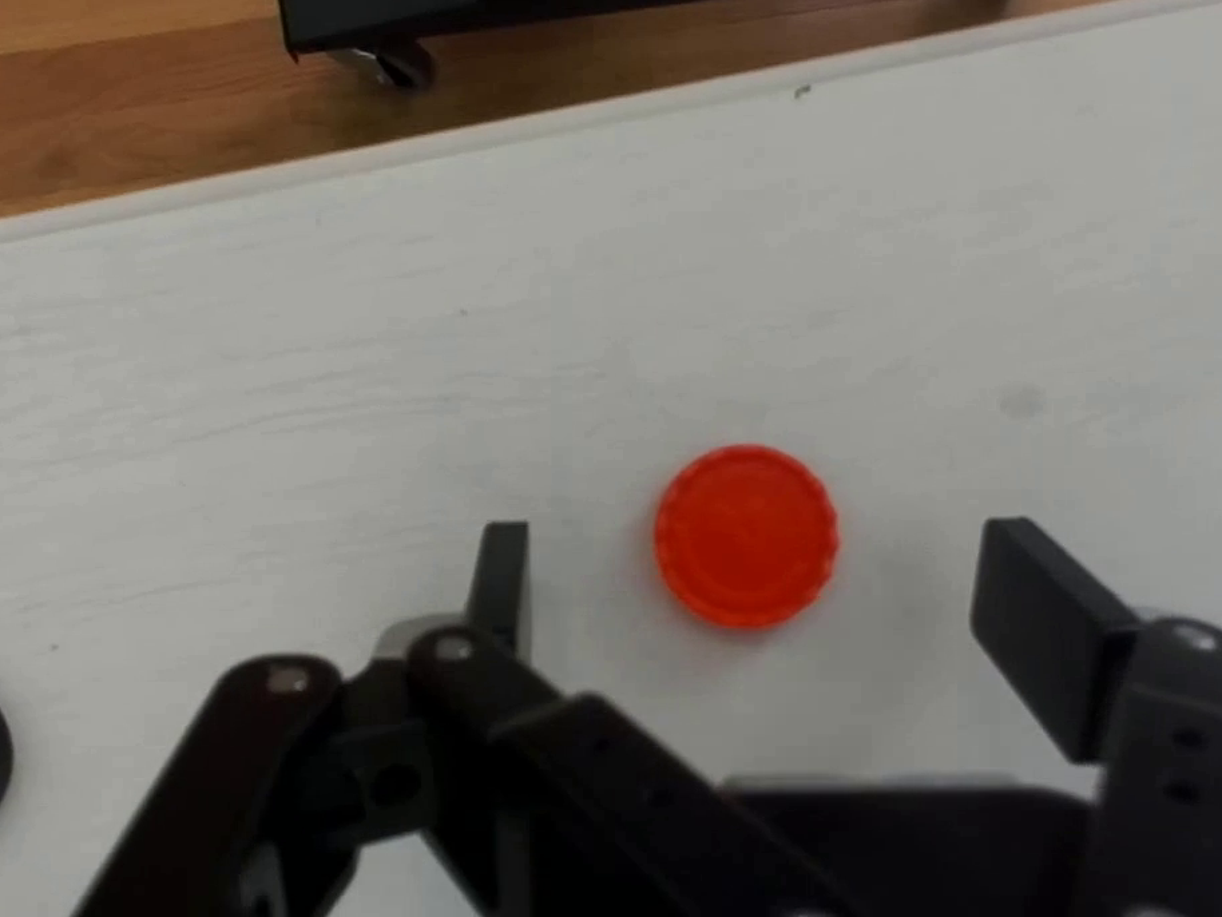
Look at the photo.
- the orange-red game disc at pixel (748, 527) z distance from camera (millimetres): 172
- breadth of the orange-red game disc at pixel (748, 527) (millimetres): 32
